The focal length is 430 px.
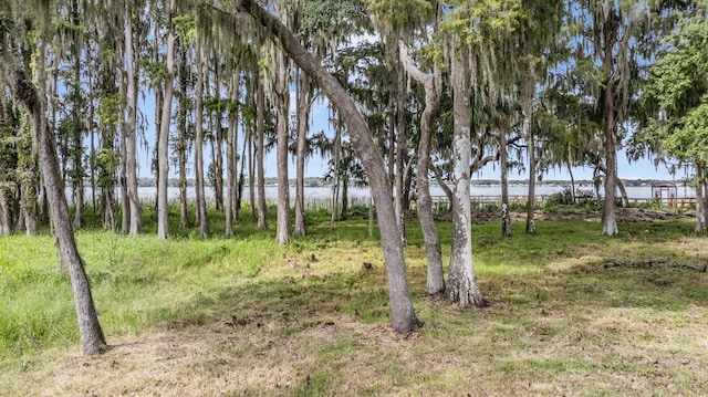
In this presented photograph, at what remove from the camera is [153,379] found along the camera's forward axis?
433 cm

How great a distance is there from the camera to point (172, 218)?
24375 millimetres

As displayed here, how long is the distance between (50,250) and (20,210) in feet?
31.8

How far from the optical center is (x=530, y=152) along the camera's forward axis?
1667cm

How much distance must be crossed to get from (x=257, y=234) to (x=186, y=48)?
27.3ft

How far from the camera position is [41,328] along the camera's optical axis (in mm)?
5777

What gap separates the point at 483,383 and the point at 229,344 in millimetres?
3116

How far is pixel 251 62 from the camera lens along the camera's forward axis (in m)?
14.8

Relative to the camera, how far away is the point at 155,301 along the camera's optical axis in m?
7.44

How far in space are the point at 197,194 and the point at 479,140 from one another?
11.8 m

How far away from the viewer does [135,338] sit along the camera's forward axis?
568cm

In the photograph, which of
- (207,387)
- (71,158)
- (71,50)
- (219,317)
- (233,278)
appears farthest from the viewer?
(71,158)

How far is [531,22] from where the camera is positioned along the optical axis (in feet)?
24.6

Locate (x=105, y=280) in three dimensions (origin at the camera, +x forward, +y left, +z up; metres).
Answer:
(8.60, 4.99, -1.64)

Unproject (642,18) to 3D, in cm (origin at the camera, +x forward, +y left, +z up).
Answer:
(1426, -960, 601)

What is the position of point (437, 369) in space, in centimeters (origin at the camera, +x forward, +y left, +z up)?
(455, -89, -182)

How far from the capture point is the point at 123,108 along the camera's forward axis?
16422 mm

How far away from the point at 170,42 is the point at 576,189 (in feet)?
99.2

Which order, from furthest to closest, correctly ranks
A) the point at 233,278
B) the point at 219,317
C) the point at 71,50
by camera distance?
the point at 71,50 → the point at 233,278 → the point at 219,317

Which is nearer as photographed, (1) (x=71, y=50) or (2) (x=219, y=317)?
(2) (x=219, y=317)

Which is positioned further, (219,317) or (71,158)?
(71,158)

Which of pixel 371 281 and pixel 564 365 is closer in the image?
pixel 564 365

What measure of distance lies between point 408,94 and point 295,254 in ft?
28.9
